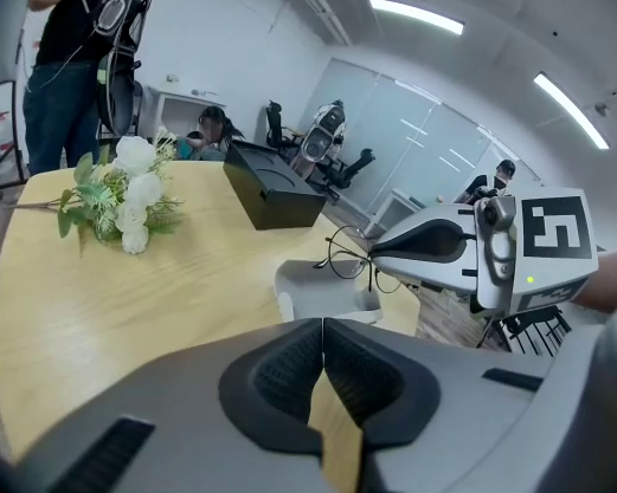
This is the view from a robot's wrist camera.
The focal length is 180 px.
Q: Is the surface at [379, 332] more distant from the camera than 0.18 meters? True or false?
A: false
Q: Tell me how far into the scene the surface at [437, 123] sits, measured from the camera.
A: 2.28 meters
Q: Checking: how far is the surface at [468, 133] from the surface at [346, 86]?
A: 2.50 meters
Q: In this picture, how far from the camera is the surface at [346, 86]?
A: 2.74 meters
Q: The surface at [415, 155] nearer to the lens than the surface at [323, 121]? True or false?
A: false
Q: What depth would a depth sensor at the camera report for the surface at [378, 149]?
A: 2.90 meters
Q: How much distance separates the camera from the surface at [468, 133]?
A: 2.09 meters
